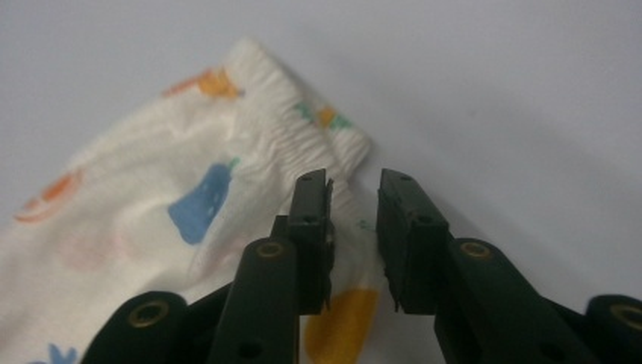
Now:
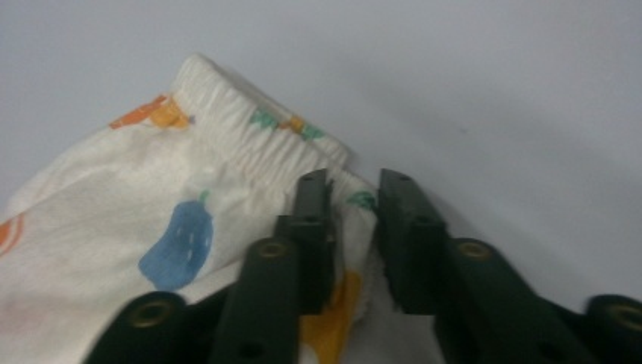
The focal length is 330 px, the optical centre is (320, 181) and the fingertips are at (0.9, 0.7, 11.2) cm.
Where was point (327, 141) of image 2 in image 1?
[354, 133]
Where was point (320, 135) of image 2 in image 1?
[348, 126]
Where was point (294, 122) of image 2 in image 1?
[326, 111]
